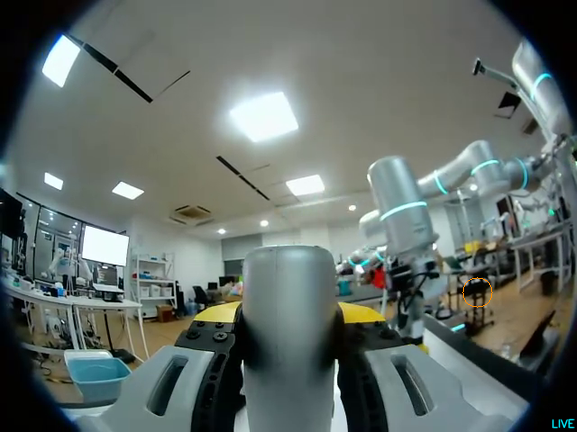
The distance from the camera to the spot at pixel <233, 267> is 5.51 metres.
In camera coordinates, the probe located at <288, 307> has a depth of 0.08 metres.
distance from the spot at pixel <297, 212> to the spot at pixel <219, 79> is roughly 3.59 metres
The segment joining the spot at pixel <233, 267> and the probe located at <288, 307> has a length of 5.88 metres.
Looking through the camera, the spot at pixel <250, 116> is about 1.73 metres away.
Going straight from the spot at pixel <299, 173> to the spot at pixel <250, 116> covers 1.52 metres.
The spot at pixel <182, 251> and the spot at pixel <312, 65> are 5.29 metres apart.
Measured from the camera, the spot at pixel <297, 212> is 4.62 metres away.
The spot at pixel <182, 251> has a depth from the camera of 4.74 metres.
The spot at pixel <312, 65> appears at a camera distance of 1.27 metres.
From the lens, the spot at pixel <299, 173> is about 3.11 metres away.
